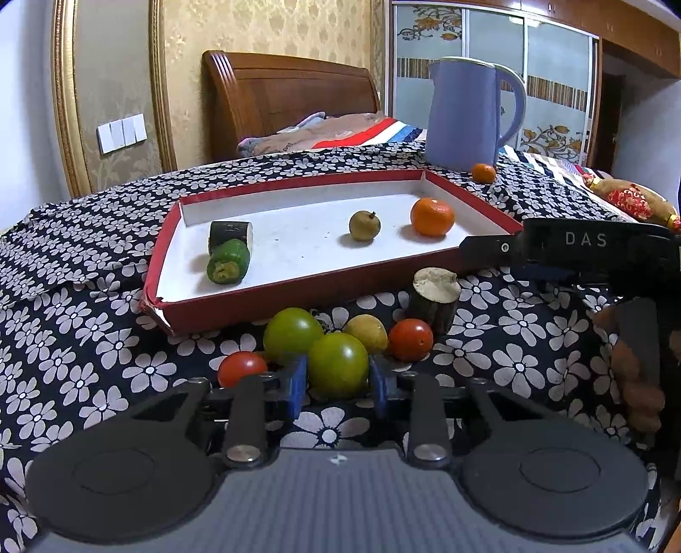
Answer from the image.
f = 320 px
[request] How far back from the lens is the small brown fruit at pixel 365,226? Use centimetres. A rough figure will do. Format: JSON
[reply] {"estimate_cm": 28}
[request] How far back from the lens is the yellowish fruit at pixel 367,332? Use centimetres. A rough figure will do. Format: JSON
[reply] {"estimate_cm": 18}
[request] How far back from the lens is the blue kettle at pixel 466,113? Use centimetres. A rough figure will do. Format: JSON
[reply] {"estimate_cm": 51}
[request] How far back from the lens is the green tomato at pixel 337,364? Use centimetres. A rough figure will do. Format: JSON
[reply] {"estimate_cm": 14}
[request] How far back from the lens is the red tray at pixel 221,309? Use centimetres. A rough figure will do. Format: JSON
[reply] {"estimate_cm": 18}
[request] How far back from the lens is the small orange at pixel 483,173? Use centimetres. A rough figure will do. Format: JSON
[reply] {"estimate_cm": 48}
